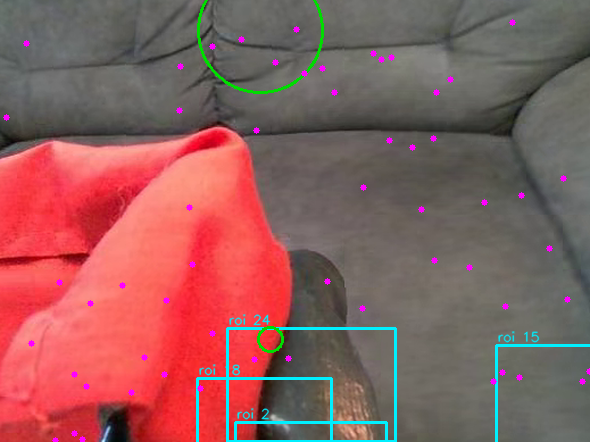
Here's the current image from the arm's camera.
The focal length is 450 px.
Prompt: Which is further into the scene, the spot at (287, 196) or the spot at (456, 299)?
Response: The spot at (287, 196)

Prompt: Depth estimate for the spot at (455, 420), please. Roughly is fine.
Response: About 0.37m

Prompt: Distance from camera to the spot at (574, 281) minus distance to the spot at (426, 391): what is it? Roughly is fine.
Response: About 0.07m

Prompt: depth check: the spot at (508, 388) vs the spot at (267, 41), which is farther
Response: The spot at (267, 41)

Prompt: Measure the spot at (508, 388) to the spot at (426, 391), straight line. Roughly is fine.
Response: About 0.07m

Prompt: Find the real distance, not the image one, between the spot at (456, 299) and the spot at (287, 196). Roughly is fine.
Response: About 0.26m

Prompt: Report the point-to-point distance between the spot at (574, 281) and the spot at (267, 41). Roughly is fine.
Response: About 0.57m

